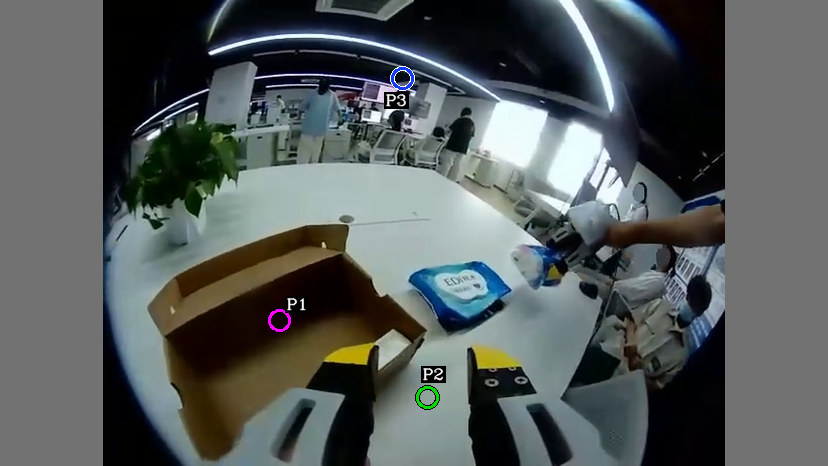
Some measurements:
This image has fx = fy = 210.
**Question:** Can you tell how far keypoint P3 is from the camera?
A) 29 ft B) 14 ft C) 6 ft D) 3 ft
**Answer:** B)

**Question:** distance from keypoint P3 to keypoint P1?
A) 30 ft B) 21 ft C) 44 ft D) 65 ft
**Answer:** B)

